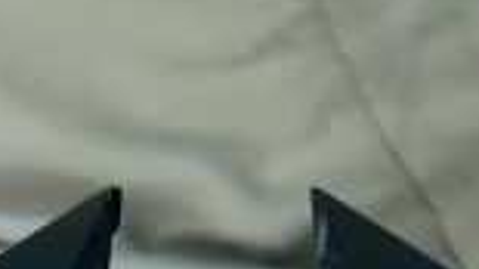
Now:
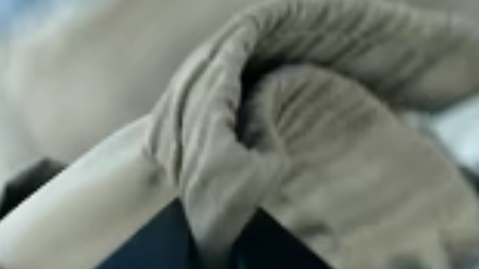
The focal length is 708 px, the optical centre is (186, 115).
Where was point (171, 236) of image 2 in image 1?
on the gripper
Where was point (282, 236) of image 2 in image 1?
on the gripper
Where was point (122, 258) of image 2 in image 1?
on the gripper
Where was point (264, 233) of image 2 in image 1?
on the gripper
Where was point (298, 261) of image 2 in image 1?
on the gripper
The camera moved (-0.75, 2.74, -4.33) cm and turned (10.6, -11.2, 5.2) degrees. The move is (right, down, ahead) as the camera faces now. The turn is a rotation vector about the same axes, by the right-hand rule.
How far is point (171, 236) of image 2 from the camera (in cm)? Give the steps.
In image 1: it moves with the camera, so can't triangulate
Estimated depth ≈ 13.5 cm
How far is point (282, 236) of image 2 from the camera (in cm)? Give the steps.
In image 1: it moves with the camera, so can't triangulate
Estimated depth ≈ 13.5 cm
